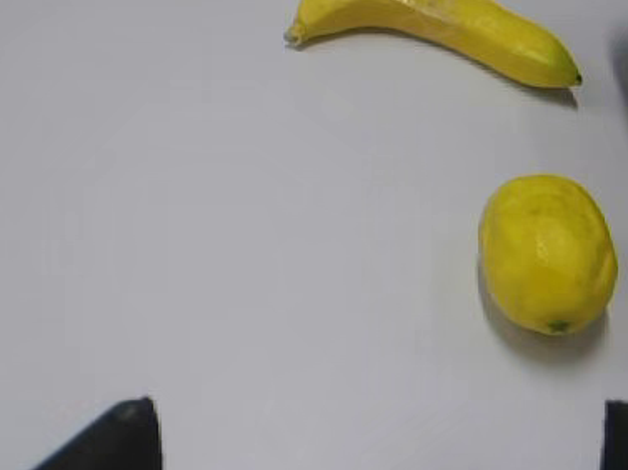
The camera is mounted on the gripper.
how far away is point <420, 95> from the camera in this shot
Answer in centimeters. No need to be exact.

46 cm

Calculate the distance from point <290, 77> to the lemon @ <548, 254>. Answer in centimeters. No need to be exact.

20 cm

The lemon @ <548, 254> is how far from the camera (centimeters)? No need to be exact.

33 cm

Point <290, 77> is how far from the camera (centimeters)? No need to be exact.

47 cm

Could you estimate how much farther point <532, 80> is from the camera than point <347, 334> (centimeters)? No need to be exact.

10 cm

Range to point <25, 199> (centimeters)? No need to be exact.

42 cm

